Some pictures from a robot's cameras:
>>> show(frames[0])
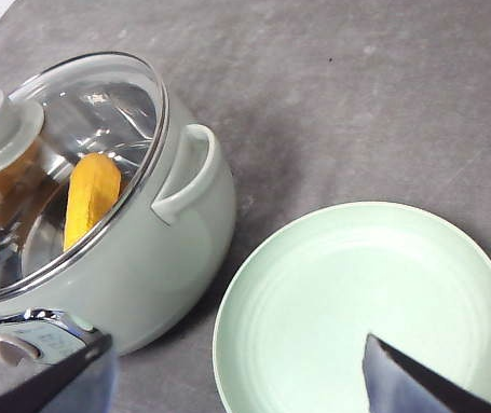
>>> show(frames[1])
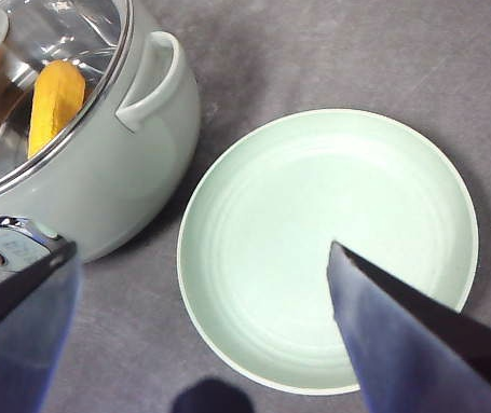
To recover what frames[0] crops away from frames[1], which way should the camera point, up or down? down
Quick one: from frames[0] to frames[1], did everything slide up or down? up
